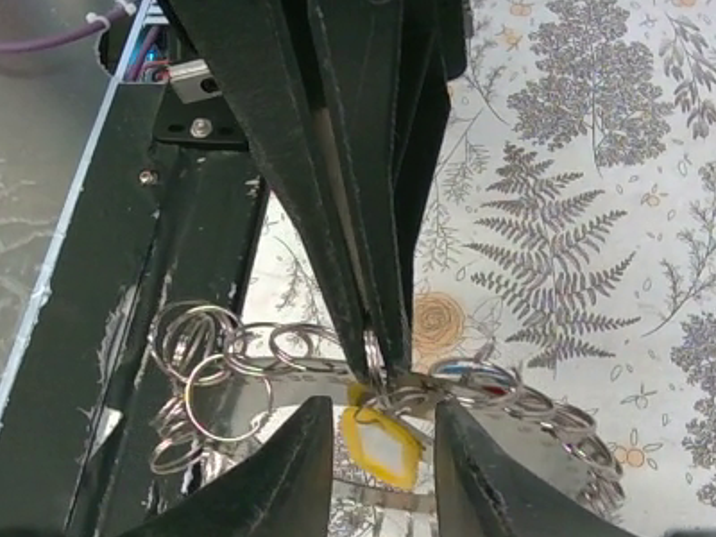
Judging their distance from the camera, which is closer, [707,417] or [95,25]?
[707,417]

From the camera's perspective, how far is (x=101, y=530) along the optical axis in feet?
1.216

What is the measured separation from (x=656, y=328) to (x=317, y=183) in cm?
31.1

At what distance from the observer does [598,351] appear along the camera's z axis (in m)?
0.387

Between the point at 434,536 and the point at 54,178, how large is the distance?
34.3 cm

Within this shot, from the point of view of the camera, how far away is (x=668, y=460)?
354 millimetres

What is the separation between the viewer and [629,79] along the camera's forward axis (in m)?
0.477

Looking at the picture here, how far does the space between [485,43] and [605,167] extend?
0.426ft

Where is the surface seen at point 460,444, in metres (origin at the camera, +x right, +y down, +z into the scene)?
(0.017, 0.029, 0.111)

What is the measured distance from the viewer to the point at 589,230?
0.425 meters

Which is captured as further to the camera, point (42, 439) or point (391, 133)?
point (42, 439)

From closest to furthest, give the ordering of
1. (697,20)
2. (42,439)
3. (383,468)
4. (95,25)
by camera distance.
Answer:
(383,468) → (42,439) → (697,20) → (95,25)

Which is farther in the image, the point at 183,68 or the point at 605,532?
the point at 183,68

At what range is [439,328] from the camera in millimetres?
405

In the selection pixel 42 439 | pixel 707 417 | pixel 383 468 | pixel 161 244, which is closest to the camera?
pixel 383 468

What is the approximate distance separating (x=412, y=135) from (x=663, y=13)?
1.342ft

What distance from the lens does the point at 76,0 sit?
56.9 centimetres

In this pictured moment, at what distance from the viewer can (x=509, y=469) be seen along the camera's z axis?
0.326 ft

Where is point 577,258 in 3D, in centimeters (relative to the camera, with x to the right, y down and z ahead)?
(13.1, -0.6, 41.7)

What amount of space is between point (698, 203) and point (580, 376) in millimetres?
139

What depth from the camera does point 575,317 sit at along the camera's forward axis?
39.9 cm

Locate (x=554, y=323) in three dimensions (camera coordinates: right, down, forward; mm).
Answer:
(113, 32, 399)

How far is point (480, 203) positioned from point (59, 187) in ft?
0.917
